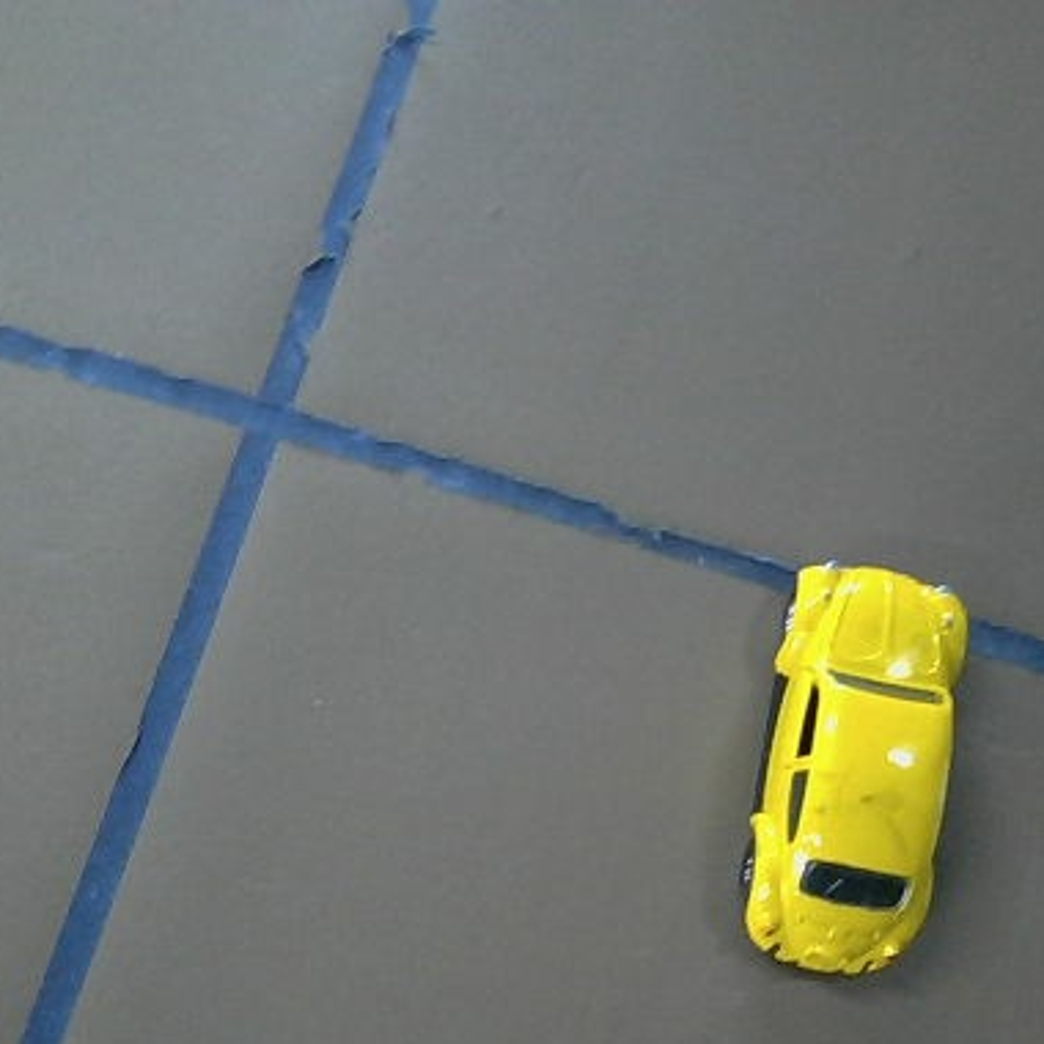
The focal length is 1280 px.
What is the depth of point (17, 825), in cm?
32.9
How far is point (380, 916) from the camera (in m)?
0.333
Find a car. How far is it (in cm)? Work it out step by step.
Pixel: (858, 740)
Edge pixels: (821, 971), (887, 570)
Size in pixels = sqrt((887 - 821)^2 + (971 - 570)^2) = 406 px
True size ≈ 10.6 cm
Distance from the camera = focal length * true size / size in pixels = 1280 * 10.6 / 406 = 33.4 cm
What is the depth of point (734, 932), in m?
0.339
